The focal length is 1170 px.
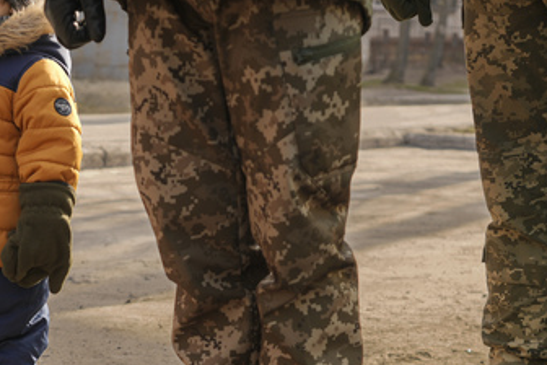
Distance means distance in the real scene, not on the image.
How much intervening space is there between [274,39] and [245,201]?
35cm

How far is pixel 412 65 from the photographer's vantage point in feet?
113

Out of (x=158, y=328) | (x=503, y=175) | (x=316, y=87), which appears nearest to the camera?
(x=316, y=87)

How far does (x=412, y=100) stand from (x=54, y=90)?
18.8 meters

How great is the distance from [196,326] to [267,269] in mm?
189

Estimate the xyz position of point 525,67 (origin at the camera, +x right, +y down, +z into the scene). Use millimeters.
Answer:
(605, -276, 2878)

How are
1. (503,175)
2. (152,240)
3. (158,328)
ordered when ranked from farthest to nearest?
(152,240) > (158,328) > (503,175)

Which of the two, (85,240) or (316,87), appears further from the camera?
(85,240)

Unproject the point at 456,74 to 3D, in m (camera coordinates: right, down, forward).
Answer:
(5.05, -2.99, 32.89)

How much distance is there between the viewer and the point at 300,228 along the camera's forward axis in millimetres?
2234

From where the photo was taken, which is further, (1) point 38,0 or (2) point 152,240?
(2) point 152,240

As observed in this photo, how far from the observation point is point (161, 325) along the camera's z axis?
431 centimetres

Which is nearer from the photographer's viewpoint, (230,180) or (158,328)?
(230,180)

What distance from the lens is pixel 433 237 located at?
21.6 feet

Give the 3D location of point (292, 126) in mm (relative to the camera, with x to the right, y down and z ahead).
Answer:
(35, -105, 2207)

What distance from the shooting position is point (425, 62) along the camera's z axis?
110 feet

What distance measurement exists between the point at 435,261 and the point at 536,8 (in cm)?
303

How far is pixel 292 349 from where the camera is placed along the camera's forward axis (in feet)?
7.40

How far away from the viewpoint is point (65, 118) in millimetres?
2863

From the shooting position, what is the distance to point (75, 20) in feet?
7.70

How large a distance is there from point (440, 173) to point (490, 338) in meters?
6.99

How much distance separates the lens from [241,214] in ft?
7.75

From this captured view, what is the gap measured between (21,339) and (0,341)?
0.05 metres
